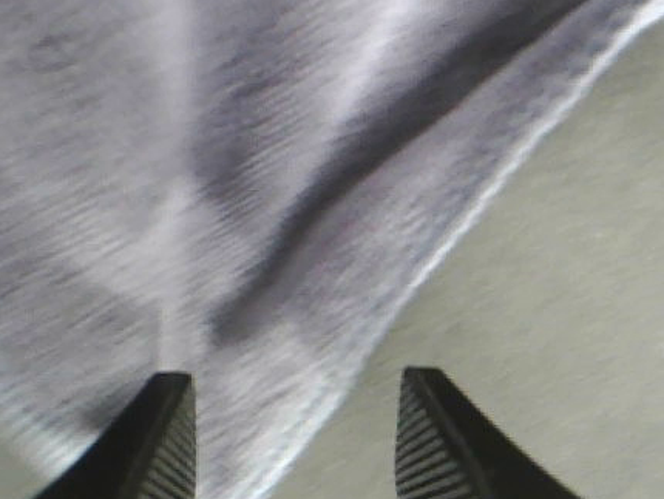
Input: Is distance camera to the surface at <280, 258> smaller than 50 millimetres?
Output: no
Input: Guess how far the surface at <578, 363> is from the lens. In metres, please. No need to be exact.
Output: 0.17 metres or so.
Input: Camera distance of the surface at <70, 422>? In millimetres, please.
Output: 137 millimetres from the camera.
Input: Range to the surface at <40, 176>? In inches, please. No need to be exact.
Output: The depth is 4 inches.
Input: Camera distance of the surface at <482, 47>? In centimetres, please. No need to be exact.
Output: It's about 11 centimetres away.
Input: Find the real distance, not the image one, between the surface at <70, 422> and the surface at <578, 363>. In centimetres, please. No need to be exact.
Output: Roughly 11 centimetres in a straight line.
